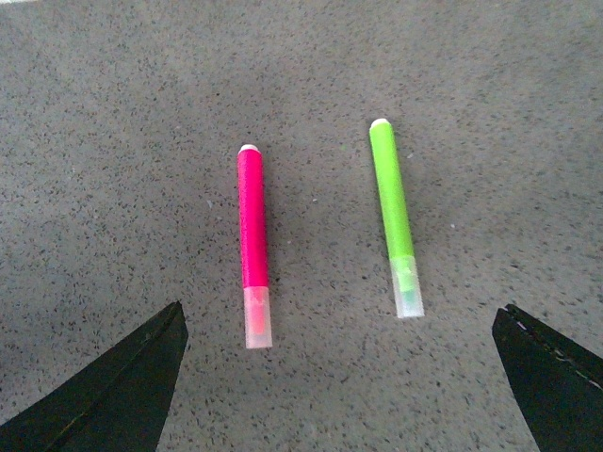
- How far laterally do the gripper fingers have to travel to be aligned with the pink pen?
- 37 mm left
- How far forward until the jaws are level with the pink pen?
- 114 mm
